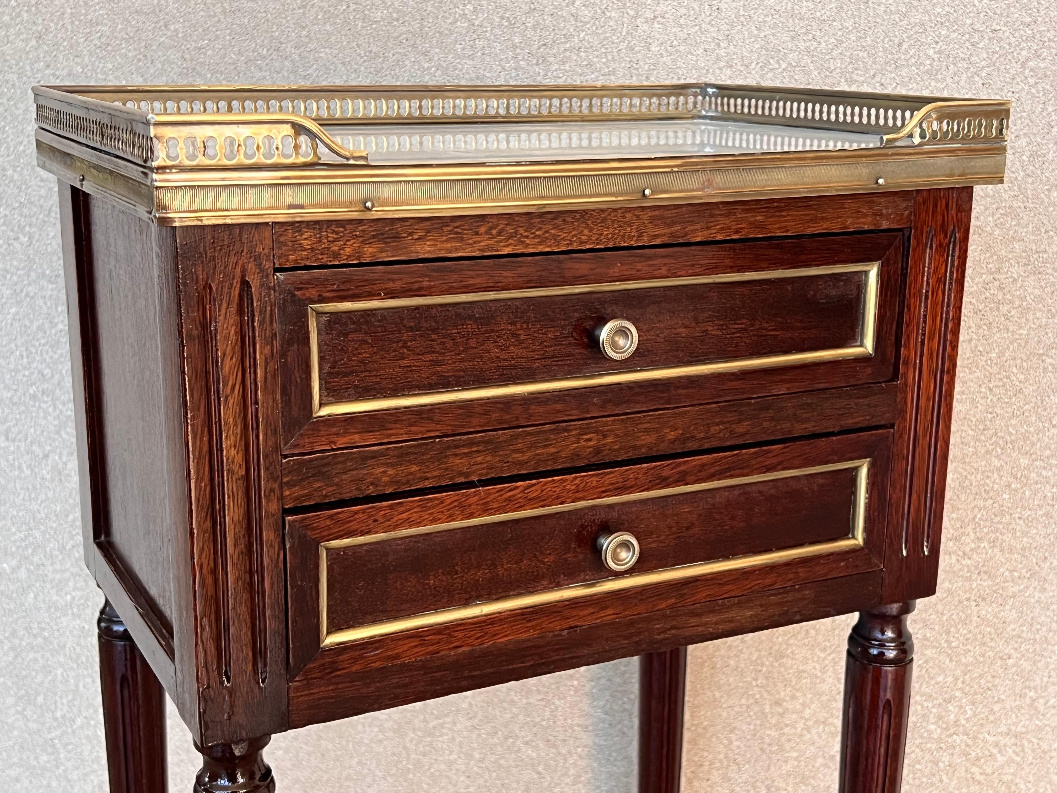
> Could you estimate how far the lower drawer @ (578, 536) is from the camera (centimeters)?
Approx. 98.0 cm.
> Could you estimate how far the wood case is from the camera (centimeters)?
Approx. 95.1 cm.
> Could you estimate how far point (253, 239) is from the camera (centimeters)?
Approx. 87.4 cm.
> Could you estimate how far the side panel of cabinet @ (127, 412) is from the camera (centimeters)?
Approx. 99.4 cm.
